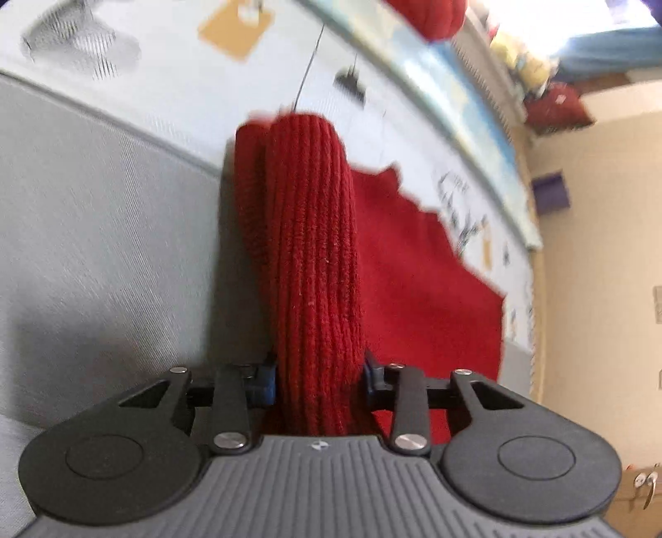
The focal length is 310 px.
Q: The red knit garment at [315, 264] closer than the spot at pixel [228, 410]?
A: No.
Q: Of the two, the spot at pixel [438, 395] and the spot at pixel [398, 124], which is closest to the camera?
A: spot at pixel [438, 395]
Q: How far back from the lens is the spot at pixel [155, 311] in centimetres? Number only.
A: 16.7
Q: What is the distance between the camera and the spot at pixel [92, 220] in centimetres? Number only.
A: 14.4
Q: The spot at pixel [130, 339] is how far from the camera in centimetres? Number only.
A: 15.4
